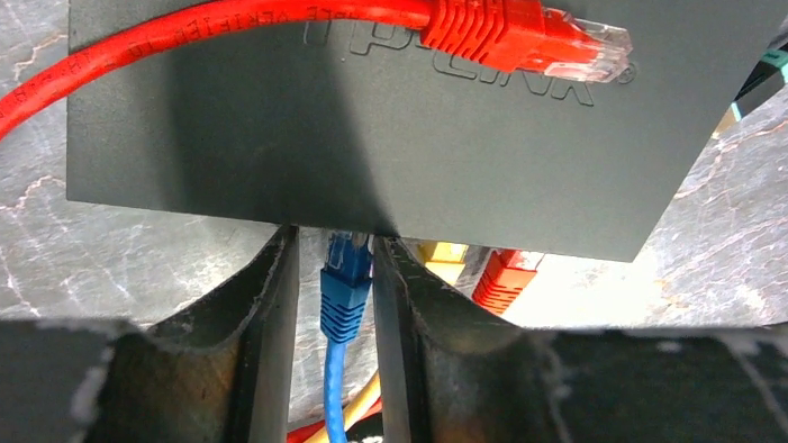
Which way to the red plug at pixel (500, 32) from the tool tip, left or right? right
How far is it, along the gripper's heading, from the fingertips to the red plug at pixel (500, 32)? 0.005 meters
